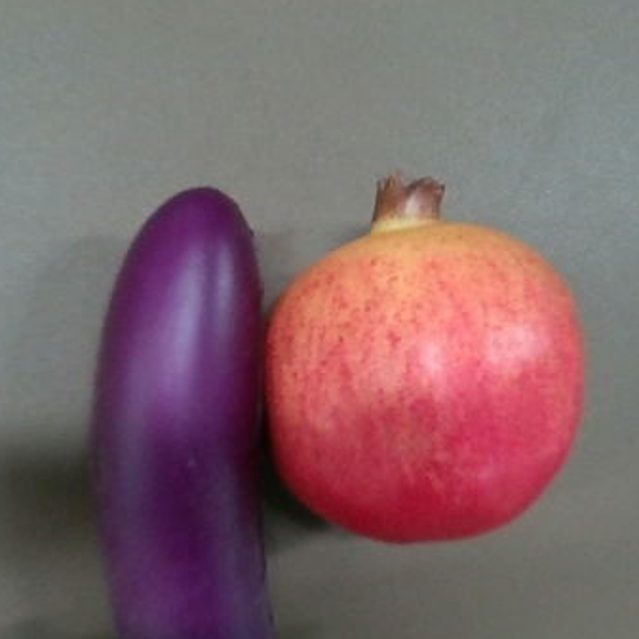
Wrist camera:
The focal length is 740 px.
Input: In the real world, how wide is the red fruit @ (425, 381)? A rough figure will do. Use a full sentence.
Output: The red fruit @ (425, 381) measures 7 cm across.
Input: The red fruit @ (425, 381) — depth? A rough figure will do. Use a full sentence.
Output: From the lens, the red fruit @ (425, 381) is about 15 cm away.
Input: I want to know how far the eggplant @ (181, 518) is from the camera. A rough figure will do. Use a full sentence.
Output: In camera coordinates, the eggplant @ (181, 518) has a depth of 17 cm.
